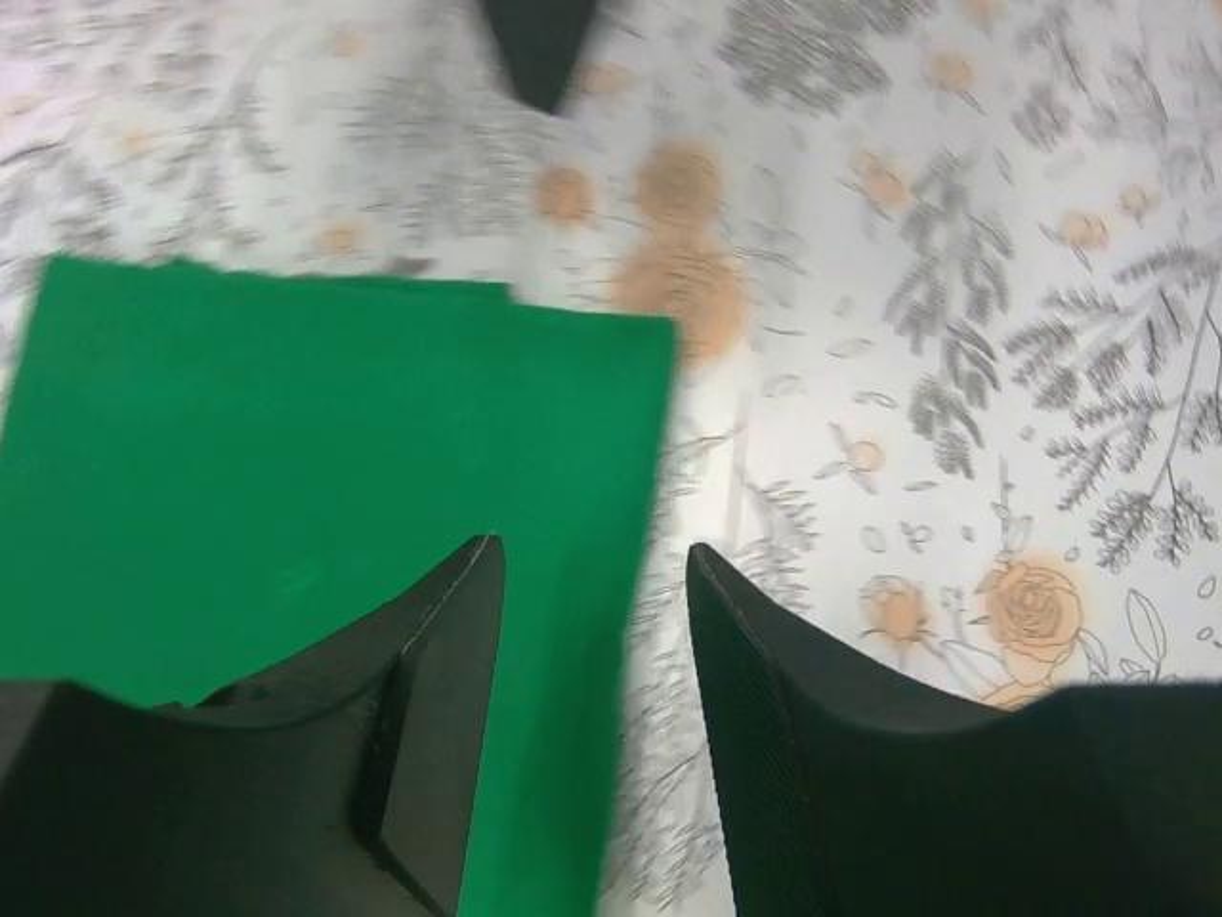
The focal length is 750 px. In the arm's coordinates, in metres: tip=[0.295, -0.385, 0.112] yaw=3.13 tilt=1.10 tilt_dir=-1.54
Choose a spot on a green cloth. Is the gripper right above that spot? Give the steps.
Green cloth: at (243, 457)
Spot straight below the gripper: (613, 581)
Offset right in the picture ≈ -0.115 m
Offset up in the picture ≈ 0.038 m
Picture right, in the arm's axes = (cos(yaw), sin(yaw)) = (cos(3.13), sin(3.13)) = (-1.000, 0.012)
Picture up, in the arm's axes = (-sin(yaw), cos(yaw)) = (-0.012, -1.000)
Move = offset right × picture right + offset up × picture up = -0.115 × (-1.000, 0.012) + 0.038 × (-0.012, -1.000) = (0.115, -0.039) m
New position = tip + move = (0.295, -0.385) + (0.115, -0.039) = (0.410, -0.424) m
Distance to move = √(0.115² + (-0.039)²) = 0.121 m
Lined up (within 0.02 m)? 0.121 ≥ 0.02, so no
